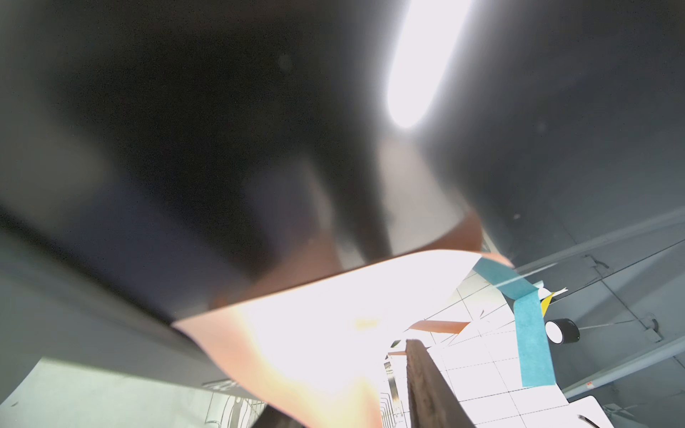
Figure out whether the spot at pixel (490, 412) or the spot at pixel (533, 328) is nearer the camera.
the spot at pixel (533, 328)
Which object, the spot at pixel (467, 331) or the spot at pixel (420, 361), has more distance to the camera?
the spot at pixel (467, 331)
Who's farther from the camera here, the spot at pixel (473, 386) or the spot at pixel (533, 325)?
the spot at pixel (473, 386)
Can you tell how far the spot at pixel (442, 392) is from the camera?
6.5 centimeters
